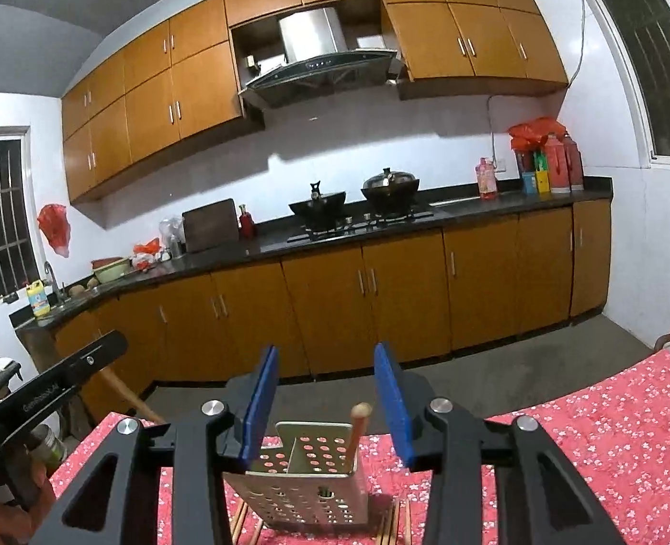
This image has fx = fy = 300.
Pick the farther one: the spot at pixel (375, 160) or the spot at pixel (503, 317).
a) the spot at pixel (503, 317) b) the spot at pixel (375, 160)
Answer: b) the spot at pixel (375, 160)
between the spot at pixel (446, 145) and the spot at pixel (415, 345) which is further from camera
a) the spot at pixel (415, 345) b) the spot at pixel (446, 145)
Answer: b) the spot at pixel (446, 145)
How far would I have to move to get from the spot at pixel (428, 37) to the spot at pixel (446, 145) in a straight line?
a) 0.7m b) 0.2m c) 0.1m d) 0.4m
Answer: a) 0.7m
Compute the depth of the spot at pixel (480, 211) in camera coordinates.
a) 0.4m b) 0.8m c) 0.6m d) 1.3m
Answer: d) 1.3m
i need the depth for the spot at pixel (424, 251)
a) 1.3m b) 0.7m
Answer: a) 1.3m
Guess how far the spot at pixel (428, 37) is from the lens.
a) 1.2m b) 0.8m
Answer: a) 1.2m
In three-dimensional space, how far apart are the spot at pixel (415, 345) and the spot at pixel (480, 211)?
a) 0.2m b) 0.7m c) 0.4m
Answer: b) 0.7m
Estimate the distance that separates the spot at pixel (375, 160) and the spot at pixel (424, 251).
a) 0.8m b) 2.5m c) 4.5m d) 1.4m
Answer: a) 0.8m
